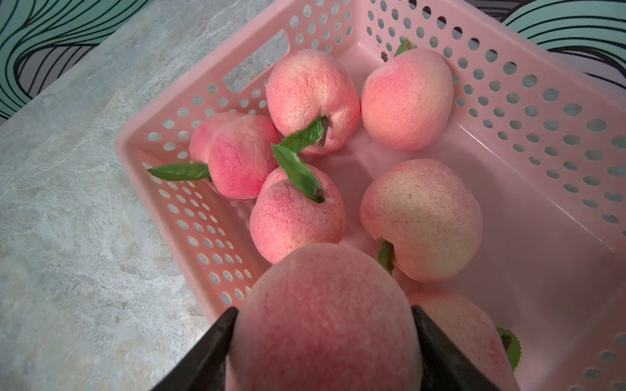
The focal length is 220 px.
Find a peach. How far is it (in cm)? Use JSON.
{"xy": [327, 331], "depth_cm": 6.8}
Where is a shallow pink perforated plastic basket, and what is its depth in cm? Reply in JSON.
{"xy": [531, 143], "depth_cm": 16.9}
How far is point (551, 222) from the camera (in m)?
0.183
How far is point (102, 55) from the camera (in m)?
0.336
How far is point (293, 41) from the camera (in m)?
0.204
